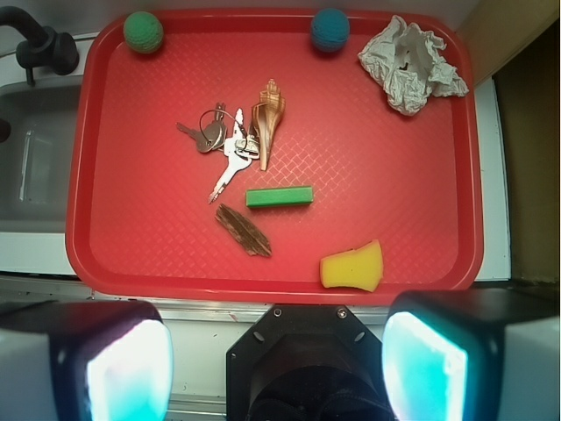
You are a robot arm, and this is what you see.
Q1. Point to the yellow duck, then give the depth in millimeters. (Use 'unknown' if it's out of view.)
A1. unknown

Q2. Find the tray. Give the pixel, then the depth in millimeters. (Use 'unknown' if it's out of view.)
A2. 394,174, 295 mm

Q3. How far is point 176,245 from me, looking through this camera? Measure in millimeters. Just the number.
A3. 296

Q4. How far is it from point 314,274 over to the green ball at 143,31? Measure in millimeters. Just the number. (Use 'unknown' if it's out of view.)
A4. 306

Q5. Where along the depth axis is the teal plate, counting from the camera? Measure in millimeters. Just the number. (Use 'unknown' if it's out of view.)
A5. unknown

